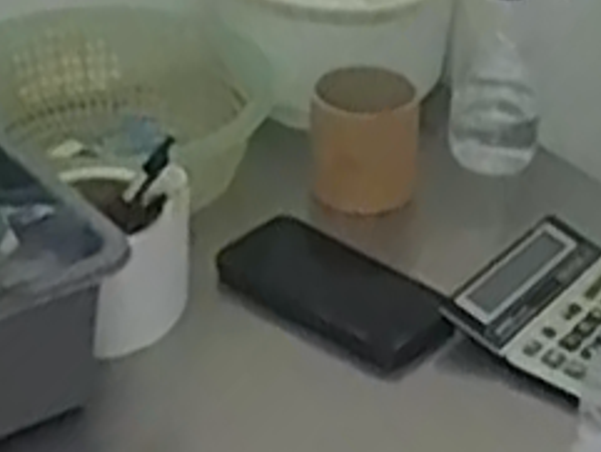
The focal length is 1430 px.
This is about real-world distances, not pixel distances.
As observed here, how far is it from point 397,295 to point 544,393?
132 millimetres

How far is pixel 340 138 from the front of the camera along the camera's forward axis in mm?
1105

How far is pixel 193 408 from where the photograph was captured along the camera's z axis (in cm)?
101.8

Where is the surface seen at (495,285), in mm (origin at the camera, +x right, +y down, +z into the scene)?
(137, 42, 998)

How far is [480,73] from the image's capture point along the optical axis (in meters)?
1.187

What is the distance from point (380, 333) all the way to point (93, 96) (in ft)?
1.251

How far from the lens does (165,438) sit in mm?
1018

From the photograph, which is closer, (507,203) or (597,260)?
(597,260)

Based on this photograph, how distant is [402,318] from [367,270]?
5.4 cm

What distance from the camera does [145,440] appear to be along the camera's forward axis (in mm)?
1018

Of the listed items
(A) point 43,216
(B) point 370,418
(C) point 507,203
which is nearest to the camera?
(A) point 43,216

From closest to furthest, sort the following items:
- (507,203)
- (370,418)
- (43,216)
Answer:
1. (43,216)
2. (370,418)
3. (507,203)

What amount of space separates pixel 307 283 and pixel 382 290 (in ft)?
0.187

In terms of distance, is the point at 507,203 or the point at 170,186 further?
the point at 507,203

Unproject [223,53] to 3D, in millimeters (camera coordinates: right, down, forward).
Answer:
(-66, -149, 1247)

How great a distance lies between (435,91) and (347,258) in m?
0.266

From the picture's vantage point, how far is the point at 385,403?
0.978m

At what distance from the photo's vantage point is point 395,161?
3.672 feet

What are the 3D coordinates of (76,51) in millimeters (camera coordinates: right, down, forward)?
(-186, -145, 1215)

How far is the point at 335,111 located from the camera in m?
1.100

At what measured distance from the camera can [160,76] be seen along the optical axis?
1248mm

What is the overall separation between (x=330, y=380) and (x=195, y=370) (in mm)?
98
